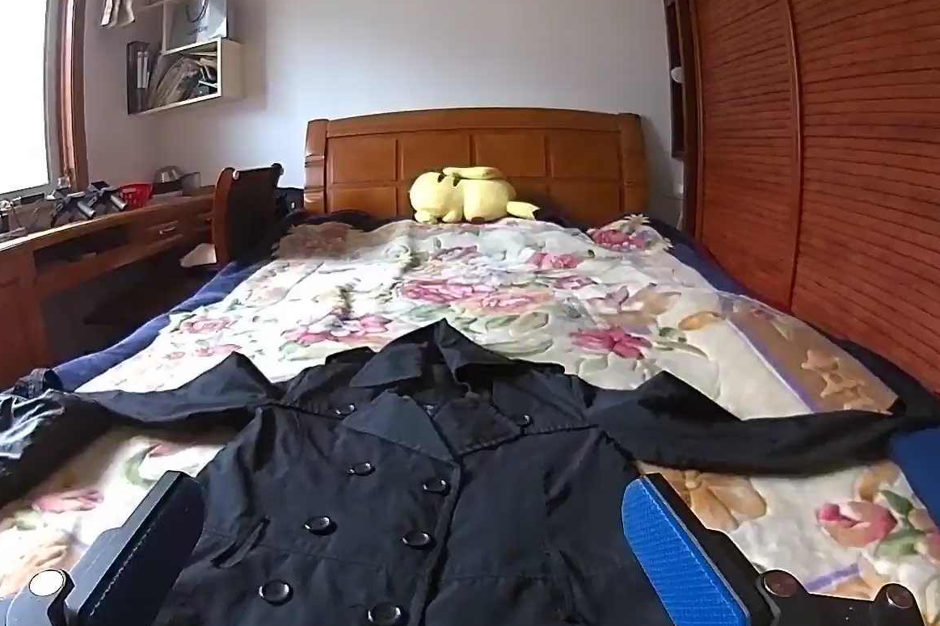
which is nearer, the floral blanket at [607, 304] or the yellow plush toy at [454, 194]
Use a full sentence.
Measured from the camera, the closer of the floral blanket at [607, 304] and the yellow plush toy at [454, 194] is the floral blanket.

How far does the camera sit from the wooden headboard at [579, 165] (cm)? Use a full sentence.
The distance from the camera to the wooden headboard at [579, 165] is 181.3 centimeters.

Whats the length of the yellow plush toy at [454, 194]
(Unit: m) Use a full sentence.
Measured end to end, the yellow plush toy at [454, 194] is approximately 0.369 meters.

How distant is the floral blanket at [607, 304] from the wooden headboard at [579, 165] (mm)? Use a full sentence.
Between the wooden headboard at [579, 165] and the floral blanket at [607, 304], the distance is 1046 millimeters.

